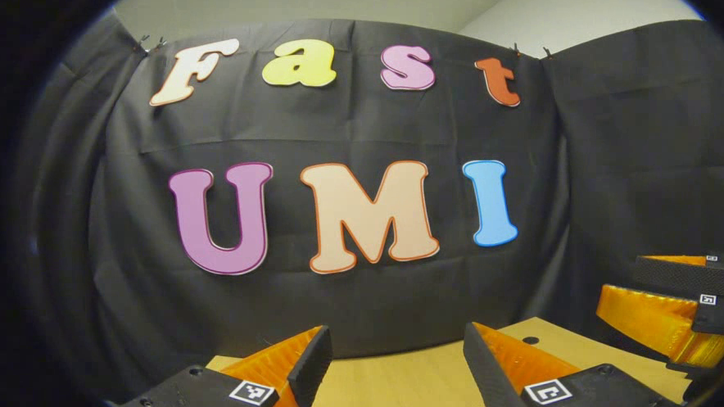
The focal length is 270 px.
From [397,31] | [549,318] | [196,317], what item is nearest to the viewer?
[196,317]

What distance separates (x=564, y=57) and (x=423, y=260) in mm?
1188

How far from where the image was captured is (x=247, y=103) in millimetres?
663

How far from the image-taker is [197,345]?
1.830 feet

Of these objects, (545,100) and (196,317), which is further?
(545,100)

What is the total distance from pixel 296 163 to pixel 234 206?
0.653 feet

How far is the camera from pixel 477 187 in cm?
70.4

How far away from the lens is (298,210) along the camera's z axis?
0.621 meters

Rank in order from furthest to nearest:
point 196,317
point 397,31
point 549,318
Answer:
point 397,31 > point 549,318 > point 196,317

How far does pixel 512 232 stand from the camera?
0.690m

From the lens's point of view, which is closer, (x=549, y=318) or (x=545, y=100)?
(x=549, y=318)

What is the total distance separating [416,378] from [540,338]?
0.391 meters

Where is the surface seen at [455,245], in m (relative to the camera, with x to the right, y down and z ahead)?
(0.252, 0.127, 0.666)

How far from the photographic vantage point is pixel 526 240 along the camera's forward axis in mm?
703

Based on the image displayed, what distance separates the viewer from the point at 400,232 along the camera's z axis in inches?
25.45

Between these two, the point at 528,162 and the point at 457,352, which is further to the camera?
the point at 528,162

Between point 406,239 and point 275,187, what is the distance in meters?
0.357

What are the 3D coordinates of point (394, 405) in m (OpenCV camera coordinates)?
(0.047, 0.475, 0.388)

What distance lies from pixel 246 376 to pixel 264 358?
0.69 inches

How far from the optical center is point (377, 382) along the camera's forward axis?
1.593ft

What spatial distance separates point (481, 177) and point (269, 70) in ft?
2.481

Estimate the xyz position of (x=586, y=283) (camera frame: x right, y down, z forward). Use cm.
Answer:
(78.9, 31.8, 63.4)

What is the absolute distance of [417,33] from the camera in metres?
0.808
